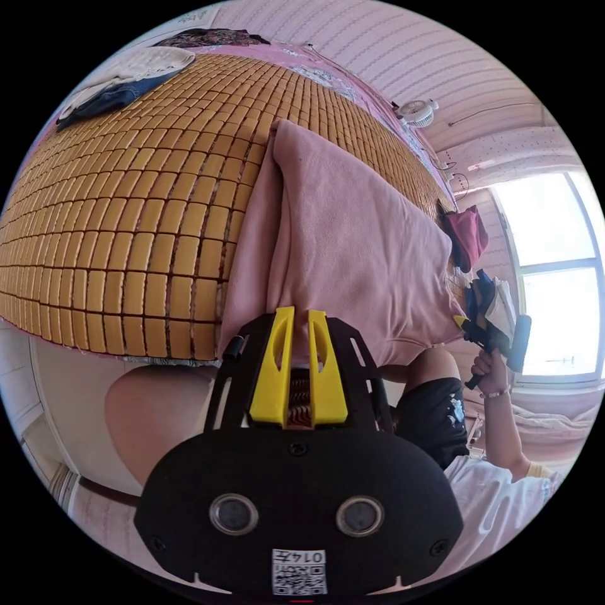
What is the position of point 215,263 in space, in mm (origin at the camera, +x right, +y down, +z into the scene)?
(-101, -52, 182)

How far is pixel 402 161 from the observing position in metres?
0.51

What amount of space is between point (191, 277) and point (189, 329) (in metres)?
0.06

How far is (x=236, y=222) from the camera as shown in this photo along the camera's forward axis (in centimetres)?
19.4

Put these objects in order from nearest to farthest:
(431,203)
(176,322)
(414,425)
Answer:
1. (176,322)
2. (414,425)
3. (431,203)

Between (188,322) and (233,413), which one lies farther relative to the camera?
(188,322)

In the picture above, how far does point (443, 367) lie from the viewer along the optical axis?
0.45 meters

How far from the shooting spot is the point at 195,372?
0.19 meters

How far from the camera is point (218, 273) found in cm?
18.3

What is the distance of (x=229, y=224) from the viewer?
0.19 m

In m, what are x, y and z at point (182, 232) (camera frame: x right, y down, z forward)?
(-0.140, -0.087, 0.162)

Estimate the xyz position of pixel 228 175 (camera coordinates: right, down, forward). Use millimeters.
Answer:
(-105, -182, 188)

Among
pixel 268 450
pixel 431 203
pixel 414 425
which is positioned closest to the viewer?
pixel 268 450

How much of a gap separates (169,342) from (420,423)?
0.53 meters

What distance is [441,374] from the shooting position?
0.42 m

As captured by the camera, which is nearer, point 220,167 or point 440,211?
point 220,167

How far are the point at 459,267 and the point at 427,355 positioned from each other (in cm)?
53.0

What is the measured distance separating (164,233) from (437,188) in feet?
4.40

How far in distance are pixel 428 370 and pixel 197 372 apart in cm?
59.0

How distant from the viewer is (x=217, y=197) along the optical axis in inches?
7.15

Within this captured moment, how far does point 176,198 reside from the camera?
6.13 inches

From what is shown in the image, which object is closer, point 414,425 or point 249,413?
point 249,413

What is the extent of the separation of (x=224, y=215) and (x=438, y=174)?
164.7cm
